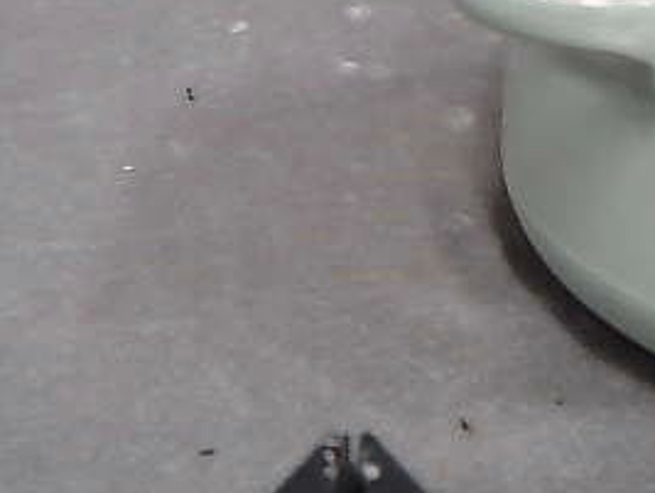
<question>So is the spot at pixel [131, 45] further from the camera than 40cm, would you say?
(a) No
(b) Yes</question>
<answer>b</answer>
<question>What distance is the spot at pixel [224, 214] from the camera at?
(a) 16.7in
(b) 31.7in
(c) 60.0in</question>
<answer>a</answer>
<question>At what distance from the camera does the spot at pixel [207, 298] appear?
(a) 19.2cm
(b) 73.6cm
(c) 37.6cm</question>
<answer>c</answer>
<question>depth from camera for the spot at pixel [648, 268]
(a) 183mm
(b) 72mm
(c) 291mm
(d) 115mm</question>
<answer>c</answer>
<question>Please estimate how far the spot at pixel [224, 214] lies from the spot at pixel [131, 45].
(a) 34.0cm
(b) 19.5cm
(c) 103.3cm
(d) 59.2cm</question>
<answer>b</answer>
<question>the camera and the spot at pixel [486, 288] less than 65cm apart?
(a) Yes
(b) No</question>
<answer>a</answer>
